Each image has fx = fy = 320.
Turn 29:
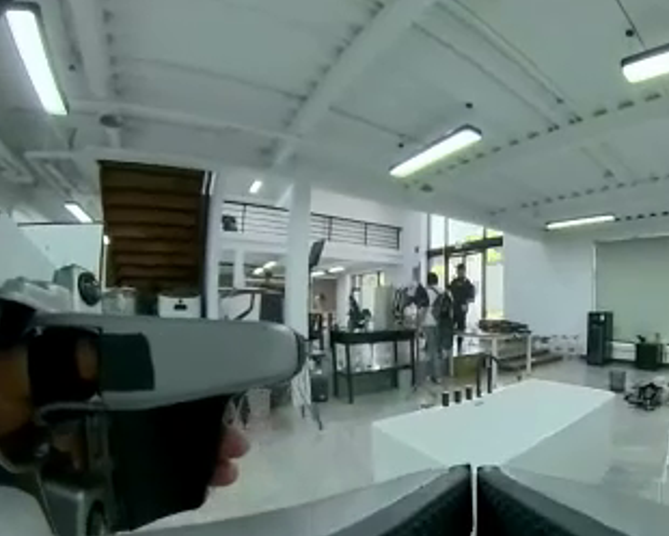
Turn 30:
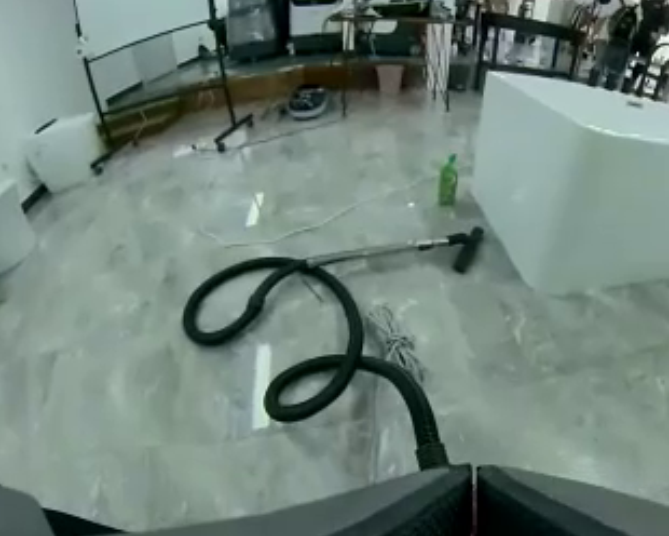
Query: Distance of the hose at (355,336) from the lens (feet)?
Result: Around 2.9 feet.
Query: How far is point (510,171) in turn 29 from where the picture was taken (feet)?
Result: Depth: 12.1 feet.
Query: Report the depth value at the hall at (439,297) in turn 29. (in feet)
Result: 15.1 feet, roughly.
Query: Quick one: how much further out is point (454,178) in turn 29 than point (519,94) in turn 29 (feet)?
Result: 5.3 feet behind.
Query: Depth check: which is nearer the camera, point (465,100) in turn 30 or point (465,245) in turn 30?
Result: I'd say point (465,245) in turn 30.
